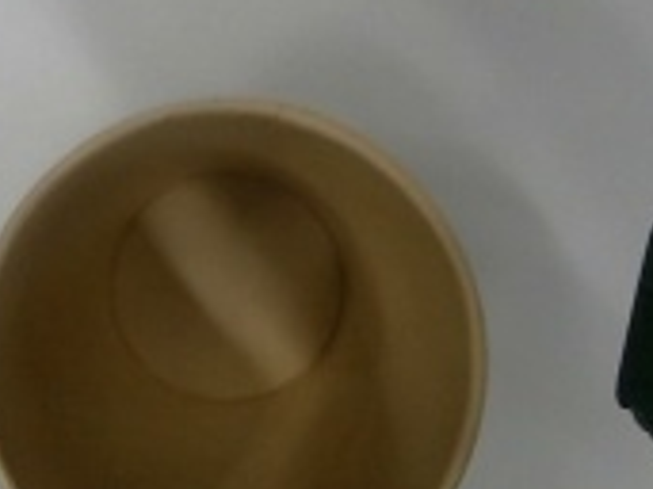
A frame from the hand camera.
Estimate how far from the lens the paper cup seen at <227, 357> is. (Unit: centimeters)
19.7
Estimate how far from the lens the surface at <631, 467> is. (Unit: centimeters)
21.5
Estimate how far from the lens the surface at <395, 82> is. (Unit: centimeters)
19.7
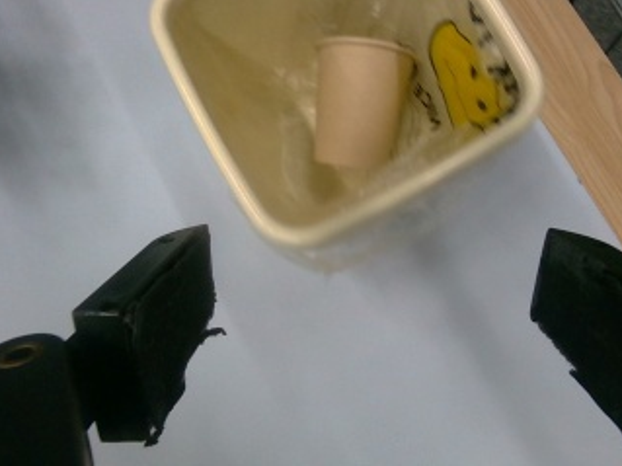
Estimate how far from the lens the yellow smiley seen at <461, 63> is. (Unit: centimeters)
24.5
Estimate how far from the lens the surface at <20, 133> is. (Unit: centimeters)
36.7
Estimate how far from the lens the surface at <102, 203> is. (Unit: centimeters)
35.6
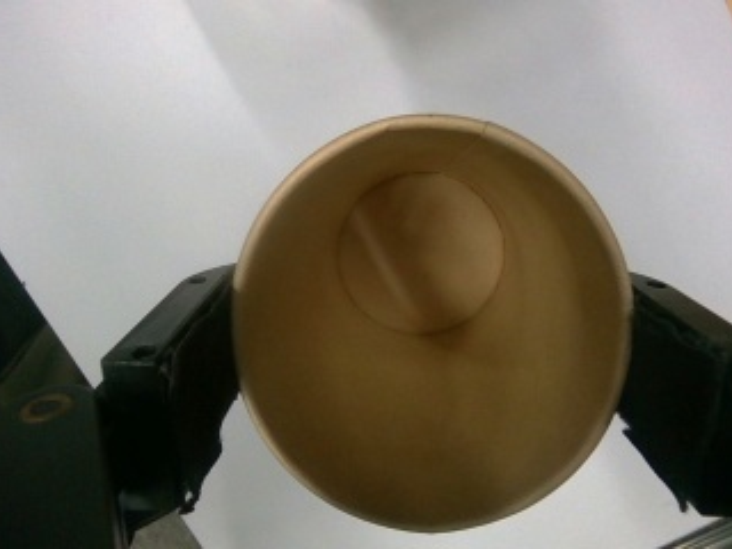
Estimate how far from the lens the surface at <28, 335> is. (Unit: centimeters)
37.7
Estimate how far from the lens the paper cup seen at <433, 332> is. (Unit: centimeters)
16.3
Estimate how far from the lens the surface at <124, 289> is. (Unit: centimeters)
35.0
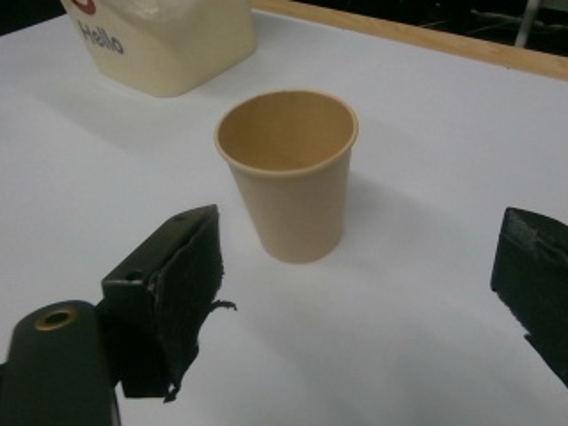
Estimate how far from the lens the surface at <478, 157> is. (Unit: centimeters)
28.6
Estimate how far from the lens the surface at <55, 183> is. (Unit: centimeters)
32.3
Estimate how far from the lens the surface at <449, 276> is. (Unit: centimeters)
21.9
